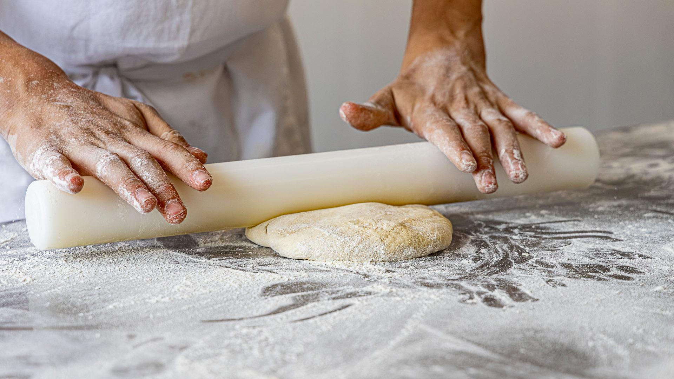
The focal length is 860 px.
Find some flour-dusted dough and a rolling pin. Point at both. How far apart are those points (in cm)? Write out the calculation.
Flour-dusted dough: pixel (355, 232), depth ≈ 67.7 cm
Rolling pin: pixel (301, 191), depth ≈ 73.6 cm
Difference in the image plane ≈ 5.6 cm
Depth difference = 73.6 - 67.7 = 5.9 cm
Total distance = sqrt(difference in the image plane^2 + depth difference^2) = sqrt(5.6^2 + 5.9^2) = 8.1 cm
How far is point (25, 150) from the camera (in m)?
0.682
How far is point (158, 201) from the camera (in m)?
0.662
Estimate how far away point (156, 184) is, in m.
0.662
